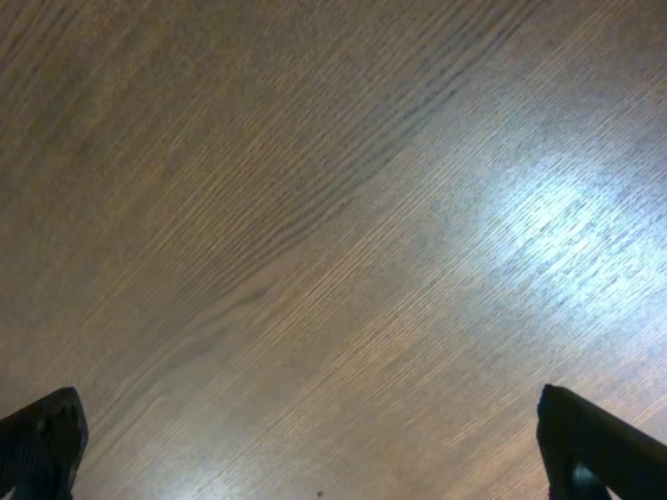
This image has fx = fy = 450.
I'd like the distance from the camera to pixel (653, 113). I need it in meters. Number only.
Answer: 0.270
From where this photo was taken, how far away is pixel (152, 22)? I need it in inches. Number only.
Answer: 8.7
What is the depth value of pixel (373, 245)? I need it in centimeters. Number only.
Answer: 27.7
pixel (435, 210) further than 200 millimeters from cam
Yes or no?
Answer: yes
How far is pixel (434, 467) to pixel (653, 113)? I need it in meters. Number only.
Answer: 0.275
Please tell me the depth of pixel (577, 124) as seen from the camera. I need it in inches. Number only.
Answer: 10.5
